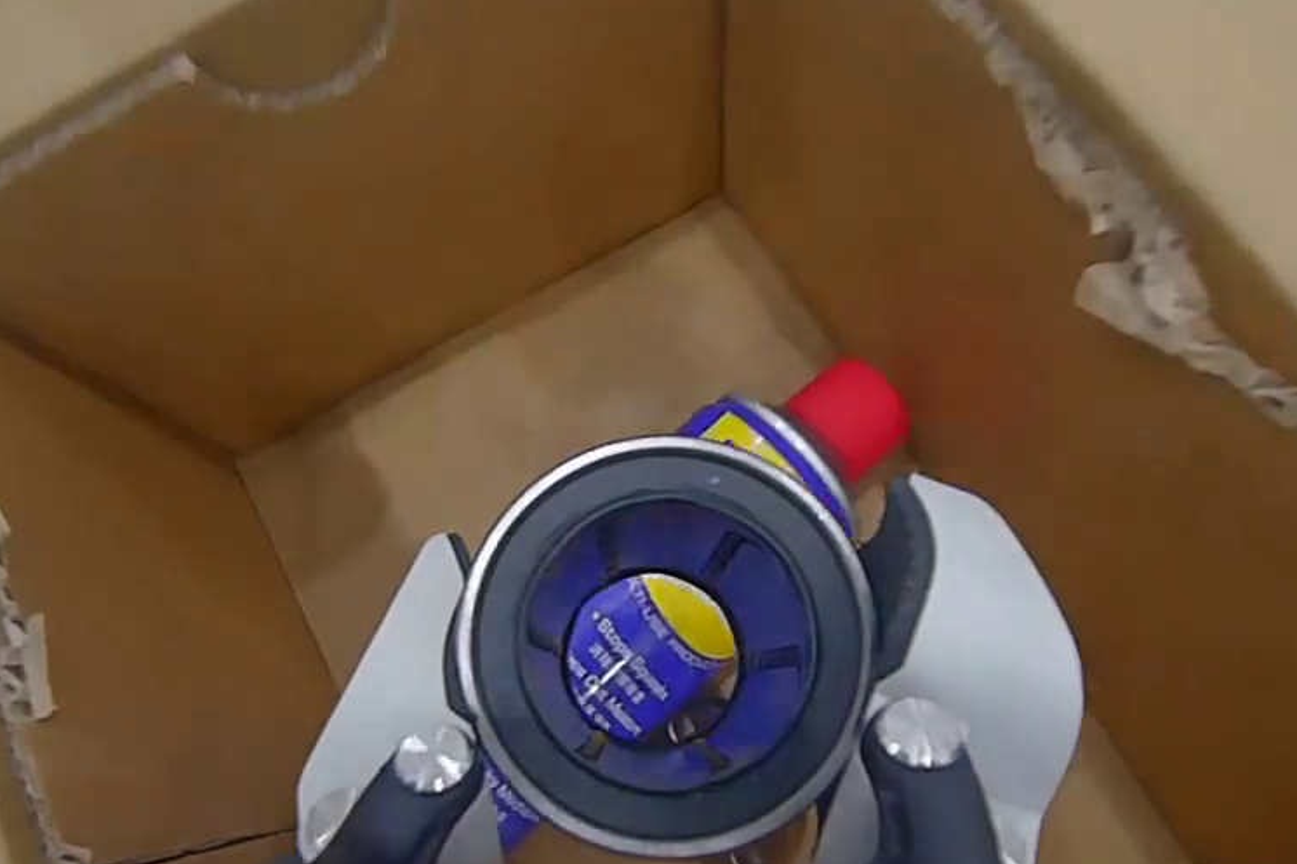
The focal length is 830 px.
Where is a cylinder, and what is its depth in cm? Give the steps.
Position in the image: (666, 473)
Opposite edges: (470, 719), (867, 576)
Apparent size = sqrt((867 - 470)**2 + (719 - 576)**2) = 422 px
Physical size ~ 4.7 cm
Depth = focal length * physical size / apparent size = 830 * 4.7 / 422 = 9.2 cm
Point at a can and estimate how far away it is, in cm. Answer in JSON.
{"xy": [845, 407], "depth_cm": 26.5}
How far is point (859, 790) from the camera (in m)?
0.088
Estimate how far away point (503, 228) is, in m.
0.277
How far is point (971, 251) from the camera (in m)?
0.201
